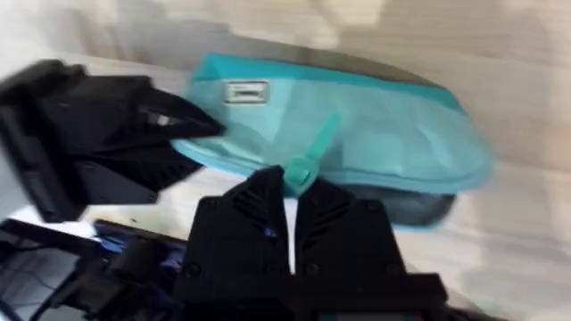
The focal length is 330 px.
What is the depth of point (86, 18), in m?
0.315
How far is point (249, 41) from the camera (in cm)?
28.3
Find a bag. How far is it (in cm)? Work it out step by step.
Location: (392, 134)
Endpoints: (188, 90), (488, 176)
Apparent size = √((488 - 188)² + (176 - 90)²) = 312 px
True size ≈ 22.6 cm
Depth = focal length × true size / apparent size = 330 × 22.6 / 312 = 23.9 cm
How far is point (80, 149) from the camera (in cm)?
21.7
